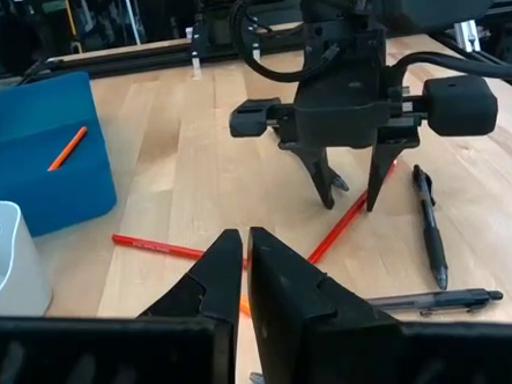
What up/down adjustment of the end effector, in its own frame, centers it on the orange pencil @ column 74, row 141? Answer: 62 mm down
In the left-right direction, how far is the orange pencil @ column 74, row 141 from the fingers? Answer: 185 mm left
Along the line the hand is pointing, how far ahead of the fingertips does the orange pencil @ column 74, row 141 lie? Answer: approximately 367 mm
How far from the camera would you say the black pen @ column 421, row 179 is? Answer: approximately 333 mm
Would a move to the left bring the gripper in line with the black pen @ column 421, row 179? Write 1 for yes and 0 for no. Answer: 0
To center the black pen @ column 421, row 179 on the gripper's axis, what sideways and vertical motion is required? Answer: 178 mm right; 58 mm down
